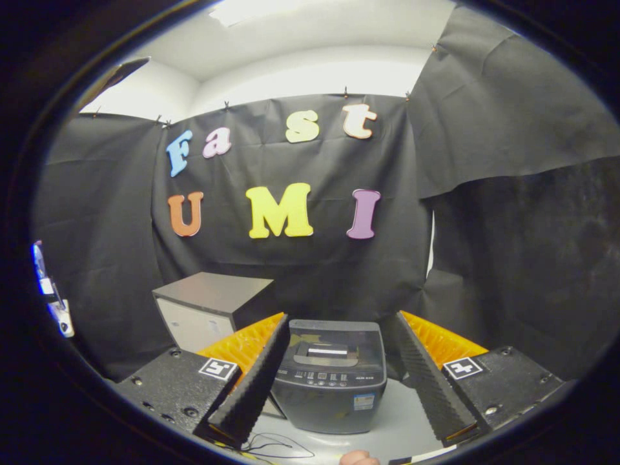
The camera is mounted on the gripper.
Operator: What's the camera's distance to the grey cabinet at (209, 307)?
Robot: Measured from the camera, the grey cabinet at (209, 307) is 50.7 cm away.
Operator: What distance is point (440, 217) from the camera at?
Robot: The distance between the camera and point (440, 217) comes out to 81.7 cm.
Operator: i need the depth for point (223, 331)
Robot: Measured from the camera, point (223, 331) is 45.8 cm away.
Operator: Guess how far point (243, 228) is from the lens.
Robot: The distance between the lens and point (243, 228) is 106.4 cm.
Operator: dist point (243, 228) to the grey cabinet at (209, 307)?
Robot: The Euclidean distance from point (243, 228) to the grey cabinet at (209, 307) measures 61.9 cm.
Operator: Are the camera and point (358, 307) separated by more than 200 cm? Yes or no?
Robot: No
